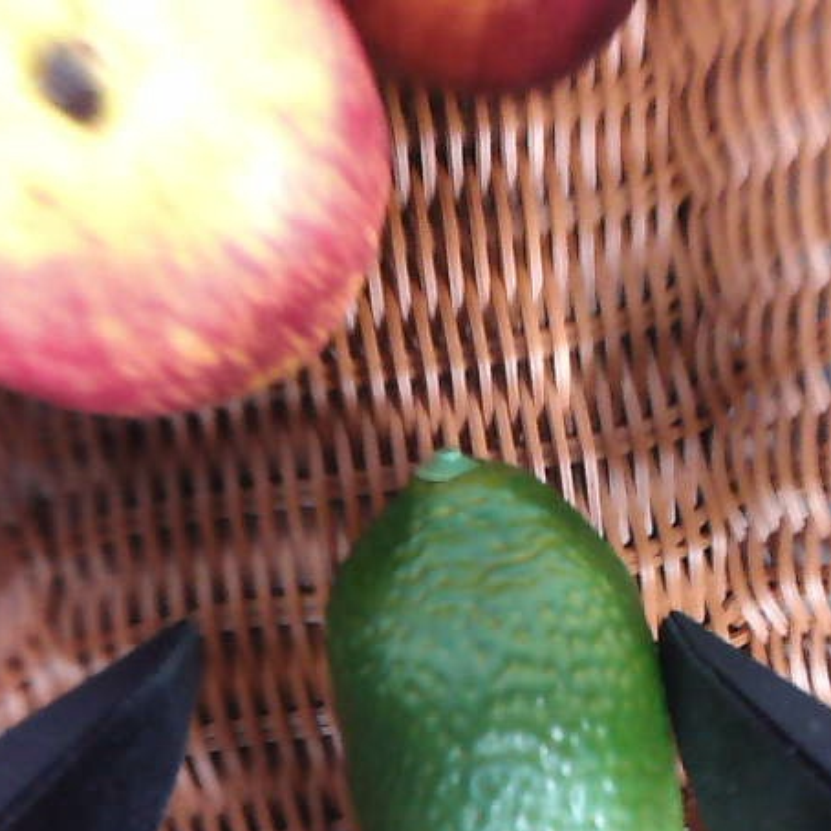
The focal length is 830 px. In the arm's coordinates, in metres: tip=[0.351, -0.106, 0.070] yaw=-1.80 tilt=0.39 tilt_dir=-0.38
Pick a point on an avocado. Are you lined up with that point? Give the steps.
Avocado: at (502, 687)
Where the gripper would land: (439, 639)
Gap right in the image ≈ 0.007 m
Gap up in the image ≈ -0.003 m
Image right, in the arm's axes = (cos(yaw), sin(yaw)) = (cos(-1.80), sin(-1.80)) = (-0.227, -0.974)
Image up, in the arm's axes = (-sin(yaw), cos(yaw)) = (0.974, -0.227)
Move = gap right × image right + gap up × image up = 0.007 × (-0.227, -0.974) + (-0.003) × (0.974, -0.227) = (-0.005, -0.006) m
New position = tip + move = (0.351, -0.106) + (-0.005, -0.006) = (0.346, -0.112) m
Distance to move = √((-0.005)² + (-0.006)²) = 0.008 m
Lined up (within 0.02 m)? 0.008 < 0.02, so yes
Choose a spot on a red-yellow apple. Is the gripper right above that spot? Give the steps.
Red-yellow apple: at (110, 183)
Where the gripper would land: (439, 639)
Gap right in the image ≈ -0.038 m
Gap up in the image ≈ 0.058 m
Image right, in the arm's axes = (cos(yaw), sin(yaw)) = (cos(-1.80), sin(-1.80)) = (-0.227, -0.974)
Image up, in the arm's axes = (-sin(yaw), cos(yaw)) = (0.974, -0.227)
Move = gap right × image right + gap up × image up = -0.038 × (-0.227, -0.974) + 0.058 × (0.974, -0.227) = (0.065, 0.024) m
New position = tip + move = (0.351, -0.106) + (0.065, 0.024) = (0.416, -0.082) m
Distance to move = √(0.065² + 0.024²) = 0.069 m
Lined up (within 0.02 m)? 0.069 ≥ 0.02, so no
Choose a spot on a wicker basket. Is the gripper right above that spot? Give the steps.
Wicker basket: at (786, 366)
Where the gripper would land: (439, 639)
Gap right in the image ≈ 0.064 m
Gap up in the image ≈ 0.044 m
Image right, in the arm's axes = (cos(yaw), sin(yaw)) = (cos(-1.80), sin(-1.80)) = (-0.227, -0.974)
Image up, in the arm's axes = (-sin(yaw), cos(yaw)) = (0.974, -0.227)
Move = gap right × image right + gap up × image up = 0.064 × (-0.227, -0.974) + 0.044 × (0.974, -0.227) = (0.028, -0.072) m
New position = tip + move = (0.351, -0.106) + (0.028, -0.072) = (0.379, -0.178) m
Distance to move = √(0.028² + (-0.072)²) = 0.077 m
Lined up (within 0.02 m)? 0.077 ≥ 0.02, so no
